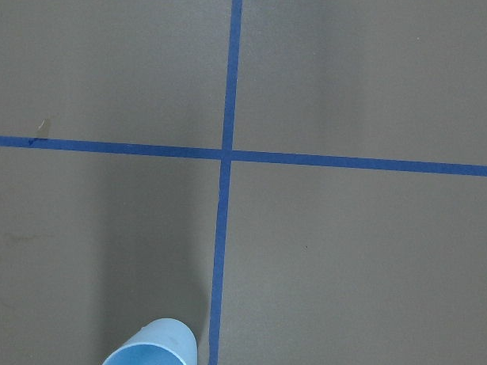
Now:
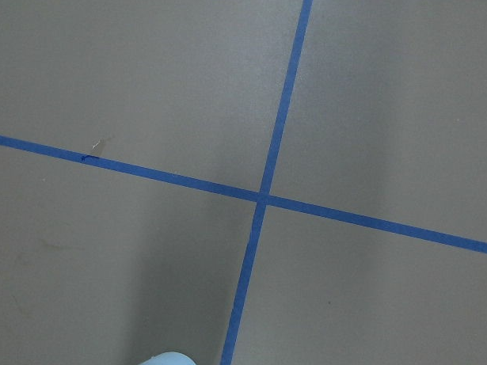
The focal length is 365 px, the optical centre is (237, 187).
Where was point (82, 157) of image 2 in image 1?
[30, 142]
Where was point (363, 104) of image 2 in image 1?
[317, 37]
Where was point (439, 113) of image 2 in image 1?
[397, 35]
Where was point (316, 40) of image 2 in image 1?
out of view
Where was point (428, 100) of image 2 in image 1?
[384, 21]
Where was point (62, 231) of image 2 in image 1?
[27, 221]
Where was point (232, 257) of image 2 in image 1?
[205, 219]
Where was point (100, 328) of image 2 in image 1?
[88, 308]
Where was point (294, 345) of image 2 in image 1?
[278, 292]
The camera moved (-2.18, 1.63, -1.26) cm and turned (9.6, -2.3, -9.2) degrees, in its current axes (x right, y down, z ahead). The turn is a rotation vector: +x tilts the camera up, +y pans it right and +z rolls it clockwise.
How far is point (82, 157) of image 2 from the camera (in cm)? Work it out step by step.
Same point in image 1: (30, 142)
Lens distortion: small
With the camera's turn undone = (30, 142) rotated by (-9.6, 2.3, 9.2) degrees = (56, 173)
Parallax in x = 56 - 82 = -26 px
Pixels from centre = 56 - 237 = -181 px
Depth = (focal length × move right - pixels from centre × move ahead) / parallax = (365 × (-2.18) - (-181) × (-1.26)) / (-26) = (-795.7 - 228.06) / (-26) = -1023.76 / (-26) = 39.4 cm
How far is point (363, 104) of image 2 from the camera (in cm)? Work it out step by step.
Same point in image 1: (317, 37)
Lens distortion: small
With the camera's turn undone = (317, 37) rotated by (-9.6, 2.3, 9.2) degrees = (346, 118)
Parallax in x = 346 - 363 = -17 px
Pixels from centre = 346 - 237 = 109 px
Depth = (focal length × move right - pixels from centre × move ahead) / parallax = (365 × (-2.18) - 109 × (-1.26)) / (-17) = (-795.7 - (-137.34)) / (-17) = -658.36 / (-17) = 38.7 cm
